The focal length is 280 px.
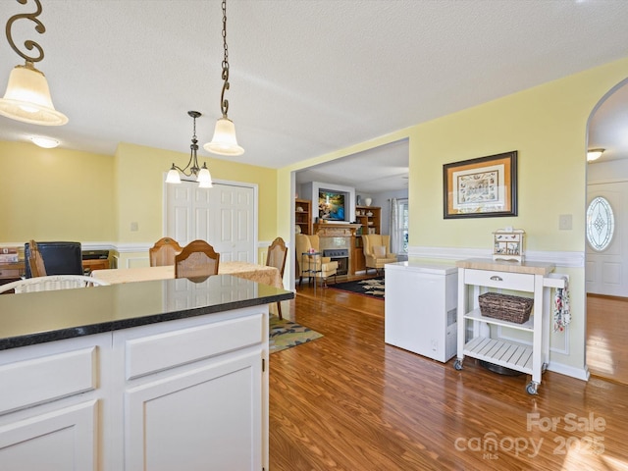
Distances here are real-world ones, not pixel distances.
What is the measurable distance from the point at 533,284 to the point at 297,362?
1.94 m

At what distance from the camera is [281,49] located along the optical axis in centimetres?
191

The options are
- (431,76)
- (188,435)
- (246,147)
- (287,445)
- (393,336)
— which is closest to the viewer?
(188,435)

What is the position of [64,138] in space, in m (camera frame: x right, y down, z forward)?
(-3.40, -1.31, 3.81)

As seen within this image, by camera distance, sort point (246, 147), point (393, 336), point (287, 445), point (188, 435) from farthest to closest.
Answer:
1. point (246, 147)
2. point (393, 336)
3. point (287, 445)
4. point (188, 435)

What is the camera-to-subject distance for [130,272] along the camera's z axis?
2.73m

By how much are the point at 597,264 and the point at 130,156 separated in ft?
26.1

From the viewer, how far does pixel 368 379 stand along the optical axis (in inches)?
85.8

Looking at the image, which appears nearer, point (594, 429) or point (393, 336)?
point (594, 429)

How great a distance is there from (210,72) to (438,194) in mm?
2461

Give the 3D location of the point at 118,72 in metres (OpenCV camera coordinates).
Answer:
(-1.53, -1.27, 2.19)

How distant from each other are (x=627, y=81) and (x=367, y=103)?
1911 mm

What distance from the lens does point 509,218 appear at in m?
2.54

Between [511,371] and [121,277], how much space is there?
339cm

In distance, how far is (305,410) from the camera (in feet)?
5.90

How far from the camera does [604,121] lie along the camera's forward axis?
3.16 metres

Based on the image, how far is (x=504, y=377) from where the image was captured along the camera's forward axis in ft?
7.25

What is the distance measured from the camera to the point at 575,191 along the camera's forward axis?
7.23 feet

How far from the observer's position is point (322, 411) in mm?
1786

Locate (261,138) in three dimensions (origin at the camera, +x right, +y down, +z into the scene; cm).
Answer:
(-70, -129, 374)

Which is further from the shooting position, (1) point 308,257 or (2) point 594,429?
(1) point 308,257

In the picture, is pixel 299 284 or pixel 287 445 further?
pixel 299 284

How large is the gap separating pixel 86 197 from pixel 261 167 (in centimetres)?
288
